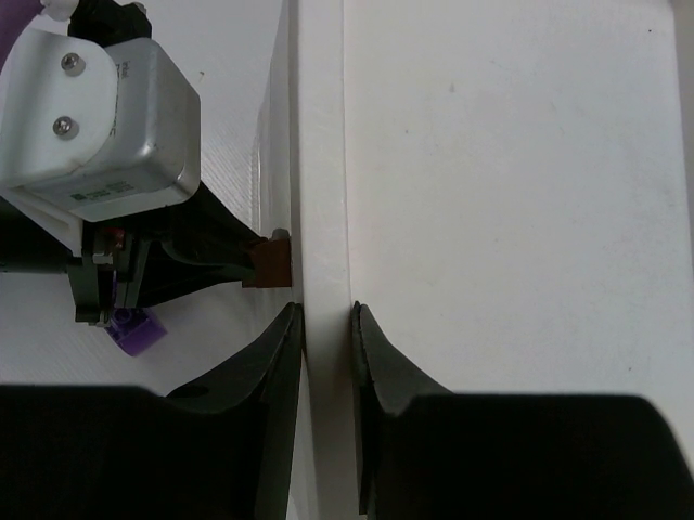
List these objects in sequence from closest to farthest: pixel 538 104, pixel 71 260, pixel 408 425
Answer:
1. pixel 408 425
2. pixel 71 260
3. pixel 538 104

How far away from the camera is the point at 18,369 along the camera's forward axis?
12.69 inches

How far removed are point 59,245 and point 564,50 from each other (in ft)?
0.807

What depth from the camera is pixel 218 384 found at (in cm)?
7.9

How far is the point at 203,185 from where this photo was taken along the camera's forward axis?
0.225 meters

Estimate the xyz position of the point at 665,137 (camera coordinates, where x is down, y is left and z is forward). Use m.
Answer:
(-0.066, -0.161, 0.213)

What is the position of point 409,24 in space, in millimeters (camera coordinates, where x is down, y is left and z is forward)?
(-106, -27, 184)

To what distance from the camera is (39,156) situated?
11.2 cm

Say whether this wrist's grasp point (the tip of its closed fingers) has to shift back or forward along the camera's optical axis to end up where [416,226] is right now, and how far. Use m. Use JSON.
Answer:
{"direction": "forward", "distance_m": 0.029}

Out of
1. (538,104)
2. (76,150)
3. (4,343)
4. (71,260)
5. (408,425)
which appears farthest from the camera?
(4,343)

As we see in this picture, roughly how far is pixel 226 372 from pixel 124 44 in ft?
0.299

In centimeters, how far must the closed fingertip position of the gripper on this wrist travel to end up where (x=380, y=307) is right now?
3.0

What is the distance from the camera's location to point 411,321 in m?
0.175

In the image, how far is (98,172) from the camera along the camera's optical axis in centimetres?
11.5

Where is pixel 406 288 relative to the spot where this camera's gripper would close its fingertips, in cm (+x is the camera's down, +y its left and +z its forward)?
(-0.7, -3.0, 2.6)

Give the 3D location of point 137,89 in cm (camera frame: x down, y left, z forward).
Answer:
(-4.6, 5.5, 11.0)

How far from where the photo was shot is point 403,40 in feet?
0.599

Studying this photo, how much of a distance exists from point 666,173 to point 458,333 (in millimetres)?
140

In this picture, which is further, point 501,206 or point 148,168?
point 501,206

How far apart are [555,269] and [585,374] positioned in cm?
5.0

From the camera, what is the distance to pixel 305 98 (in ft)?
0.462

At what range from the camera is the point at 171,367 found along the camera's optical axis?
352 millimetres

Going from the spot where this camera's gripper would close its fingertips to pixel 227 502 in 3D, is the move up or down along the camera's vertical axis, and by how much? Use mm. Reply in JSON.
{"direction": "down", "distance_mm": 17}

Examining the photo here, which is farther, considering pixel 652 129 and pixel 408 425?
pixel 652 129

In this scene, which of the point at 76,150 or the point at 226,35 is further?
the point at 226,35

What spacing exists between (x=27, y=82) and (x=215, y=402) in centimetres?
10.5

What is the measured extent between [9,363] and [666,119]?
0.459 metres
